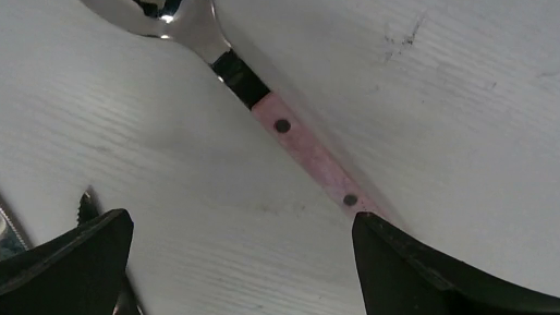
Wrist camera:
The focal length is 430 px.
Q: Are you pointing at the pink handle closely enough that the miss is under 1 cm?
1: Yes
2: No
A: 2
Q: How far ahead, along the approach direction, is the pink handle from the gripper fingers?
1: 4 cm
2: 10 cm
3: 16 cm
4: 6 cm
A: 1
